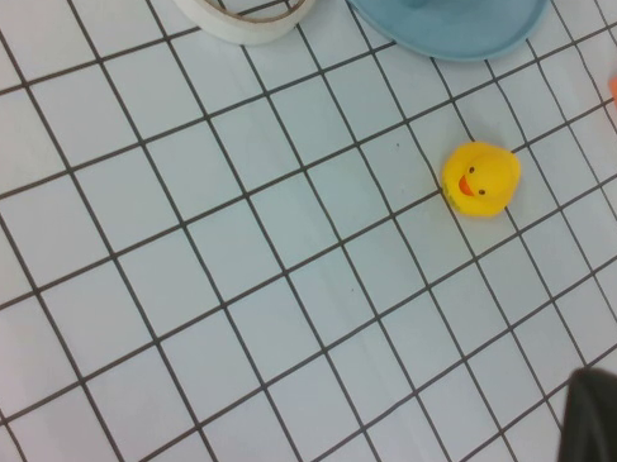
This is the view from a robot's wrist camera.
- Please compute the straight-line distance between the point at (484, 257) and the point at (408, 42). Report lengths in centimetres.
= 14.5
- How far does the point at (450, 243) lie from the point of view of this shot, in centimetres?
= 47.6
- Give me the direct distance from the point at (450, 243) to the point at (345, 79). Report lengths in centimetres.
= 12.1
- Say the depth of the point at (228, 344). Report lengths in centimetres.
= 40.5
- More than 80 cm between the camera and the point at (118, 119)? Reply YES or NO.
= NO
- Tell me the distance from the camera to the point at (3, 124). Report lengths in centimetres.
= 37.6
